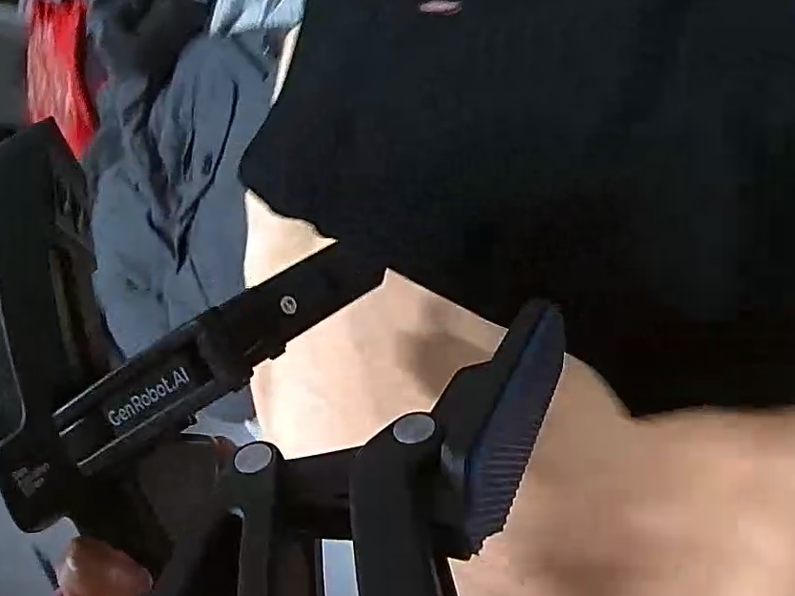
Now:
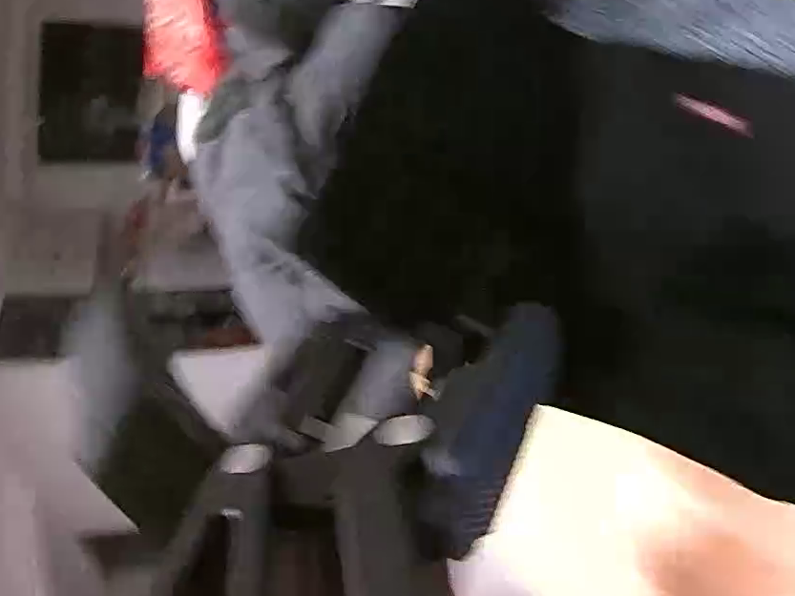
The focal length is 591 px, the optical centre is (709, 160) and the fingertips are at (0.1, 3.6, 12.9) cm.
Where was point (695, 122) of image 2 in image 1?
[429, 21]
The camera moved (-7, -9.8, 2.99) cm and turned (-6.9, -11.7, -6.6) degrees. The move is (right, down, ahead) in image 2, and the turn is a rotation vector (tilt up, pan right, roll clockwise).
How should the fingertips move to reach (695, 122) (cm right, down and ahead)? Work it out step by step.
In image 1: (429, 21)
Lens distortion: too large to triangulate
Depth by eye: about 25.0 cm
Right of the camera = (x - centre x) * depth / focal length = (695 - 709) * 25.0 / 591 = -0.6 cm
Down from the camera = (y - centre y) * depth / focal length = (122 - 160) * 25.0 / 591 = -1.6 cm
Offset = (right, down, depth) - fingertips = (-0.6, -1.6, 25.0) - (0.1, 3.6, 12.9) = (-0.7, -5.2, 12.1) cm
Between the fingers? no
